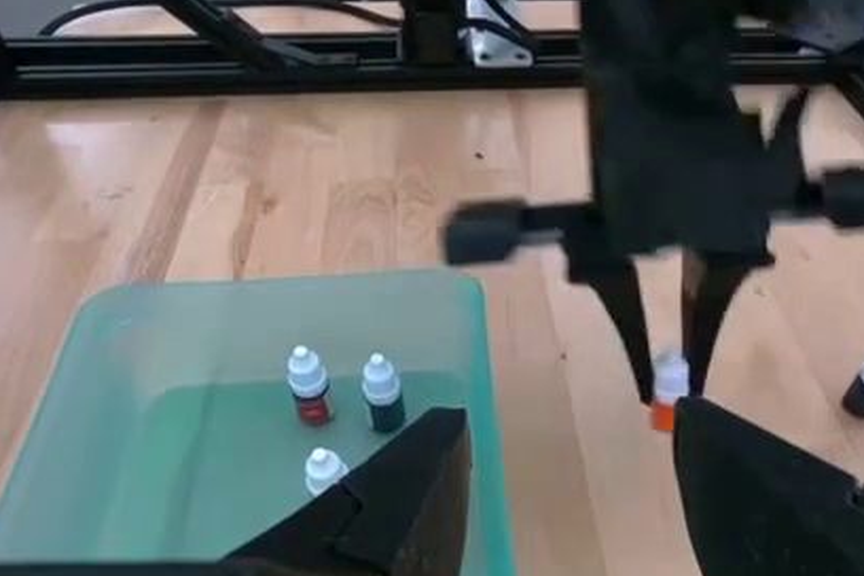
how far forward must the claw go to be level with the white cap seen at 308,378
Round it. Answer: 19 cm
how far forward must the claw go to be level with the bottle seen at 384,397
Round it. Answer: 20 cm
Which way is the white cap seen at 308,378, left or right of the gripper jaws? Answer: left
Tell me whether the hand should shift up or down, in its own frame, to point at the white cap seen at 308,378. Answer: down
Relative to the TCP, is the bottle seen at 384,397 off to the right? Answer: nope
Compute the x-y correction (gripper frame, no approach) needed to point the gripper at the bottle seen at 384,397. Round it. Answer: 7 cm to the left, then 10 cm down
